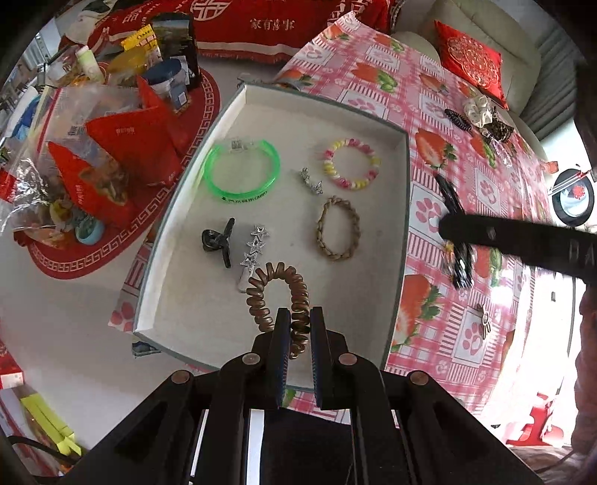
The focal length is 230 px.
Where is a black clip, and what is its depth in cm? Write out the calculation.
Position in the image: (214, 241)
Opposite edges: (201, 240), (229, 243)
Span in the image = √((229 − 201)² + (243 − 240)²) = 28 px
Physical span ≈ 2.3 cm
Depth = focal length × physical span / span in the image = 230 × 2.3 / 28 = 18.9 cm
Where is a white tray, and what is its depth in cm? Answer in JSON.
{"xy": [191, 312], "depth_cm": 18.4}
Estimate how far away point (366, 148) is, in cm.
24.7
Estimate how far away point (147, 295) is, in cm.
16.0
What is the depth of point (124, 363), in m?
0.57
